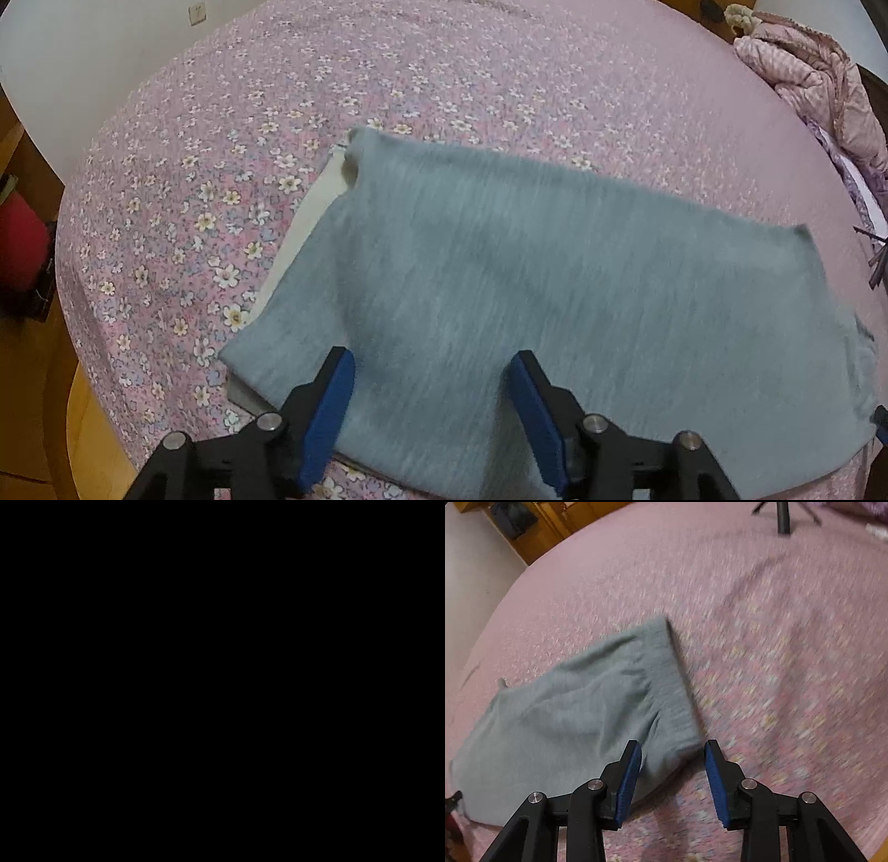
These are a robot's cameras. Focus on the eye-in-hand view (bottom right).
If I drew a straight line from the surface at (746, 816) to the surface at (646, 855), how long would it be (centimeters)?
8.5 centimeters.
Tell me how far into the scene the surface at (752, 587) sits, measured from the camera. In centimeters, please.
17.1 centimeters.
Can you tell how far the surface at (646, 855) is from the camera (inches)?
3.9 inches.
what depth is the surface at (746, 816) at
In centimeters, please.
5.9 centimeters.
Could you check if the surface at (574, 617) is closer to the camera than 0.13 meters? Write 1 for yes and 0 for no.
0
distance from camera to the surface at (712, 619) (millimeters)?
166 millimeters.
